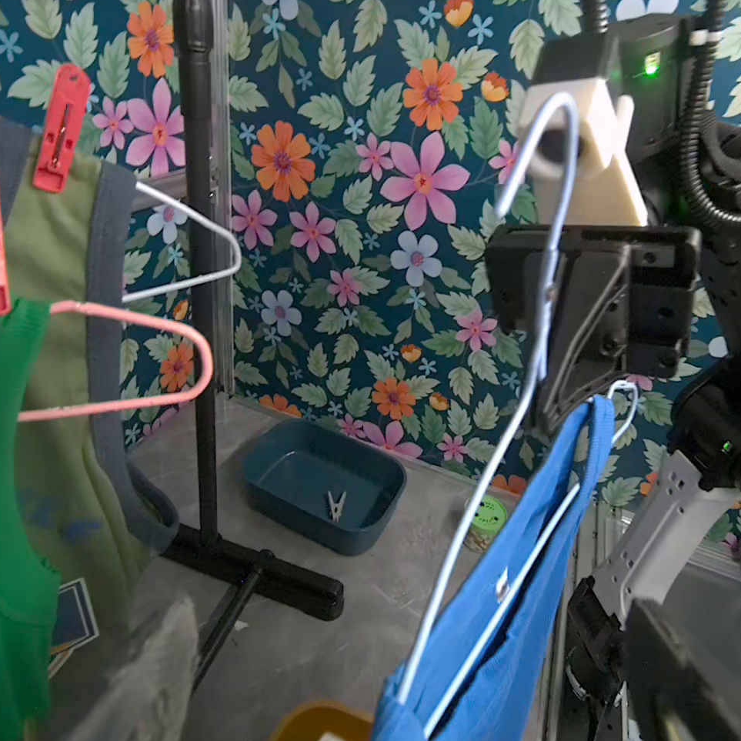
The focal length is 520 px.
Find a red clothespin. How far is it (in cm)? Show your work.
Pixel: (72, 83)
Edges: (46, 191), (77, 67)
Size in the image = sqrt((77 - 46)**2 + (191 - 67)**2) = 128 px
Actual size ~ 5.8 cm
Depth = focal length * actual size / size in the image = 520 * 5.8 / 128 = 23.6 cm
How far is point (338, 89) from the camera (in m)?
0.79
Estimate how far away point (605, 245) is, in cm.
24.5
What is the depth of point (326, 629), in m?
0.66
